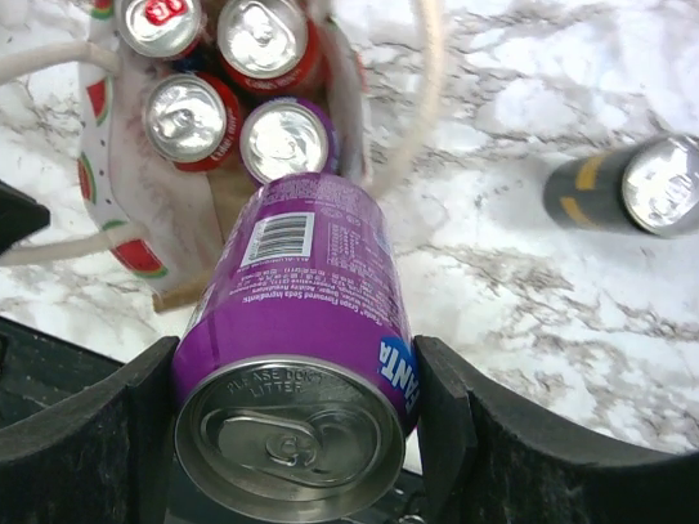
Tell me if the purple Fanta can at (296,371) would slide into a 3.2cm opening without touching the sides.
no

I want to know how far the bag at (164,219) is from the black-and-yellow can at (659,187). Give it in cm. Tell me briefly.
It's about 30.2cm.

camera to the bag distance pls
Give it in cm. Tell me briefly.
I'd say 34.5cm.

